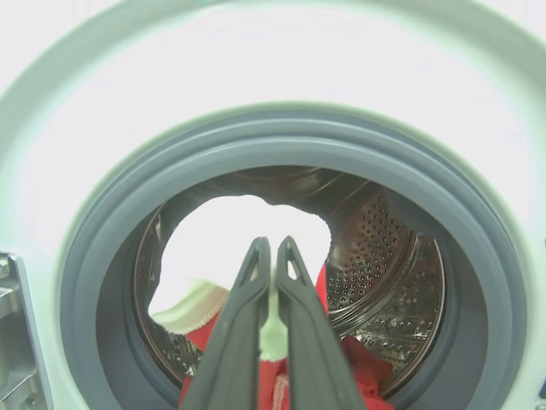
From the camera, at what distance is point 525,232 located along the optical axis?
0.553 feet

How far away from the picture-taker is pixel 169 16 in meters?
0.151

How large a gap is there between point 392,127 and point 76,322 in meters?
0.265

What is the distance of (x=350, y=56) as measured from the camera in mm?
150

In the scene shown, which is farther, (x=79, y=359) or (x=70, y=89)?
(x=79, y=359)

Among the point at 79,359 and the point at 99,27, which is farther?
the point at 79,359

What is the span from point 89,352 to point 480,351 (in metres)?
0.302

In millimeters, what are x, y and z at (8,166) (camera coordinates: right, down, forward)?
(-178, -26, 179)

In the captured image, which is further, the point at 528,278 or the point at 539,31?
the point at 528,278

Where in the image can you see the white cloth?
(226, 238)

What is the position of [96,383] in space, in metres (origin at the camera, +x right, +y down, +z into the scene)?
(-0.145, 0.147, 0.213)

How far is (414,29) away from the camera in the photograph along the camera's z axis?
0.144m

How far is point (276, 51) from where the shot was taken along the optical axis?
0.499 feet

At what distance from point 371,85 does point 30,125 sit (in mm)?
209

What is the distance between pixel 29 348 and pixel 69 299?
2.44 inches

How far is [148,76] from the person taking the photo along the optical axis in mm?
160

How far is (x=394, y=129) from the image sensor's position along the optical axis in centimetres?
15.8

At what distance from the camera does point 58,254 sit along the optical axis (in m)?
0.192
